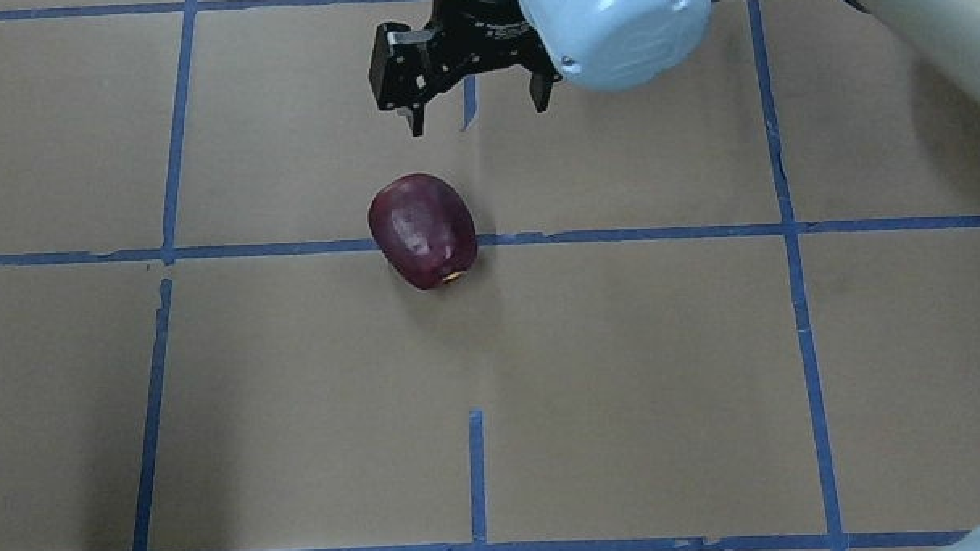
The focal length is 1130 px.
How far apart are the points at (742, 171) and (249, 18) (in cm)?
44.1
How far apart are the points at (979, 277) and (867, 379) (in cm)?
12.1
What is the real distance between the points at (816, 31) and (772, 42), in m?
0.038
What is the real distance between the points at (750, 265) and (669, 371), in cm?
10.9
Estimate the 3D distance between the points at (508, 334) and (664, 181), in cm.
18.2
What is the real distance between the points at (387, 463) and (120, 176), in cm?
33.3
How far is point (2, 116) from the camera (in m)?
0.955
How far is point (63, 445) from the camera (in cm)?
83.4
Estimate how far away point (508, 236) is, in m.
0.884
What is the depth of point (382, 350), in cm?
85.1
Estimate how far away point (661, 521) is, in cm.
78.9
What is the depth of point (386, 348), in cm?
85.3
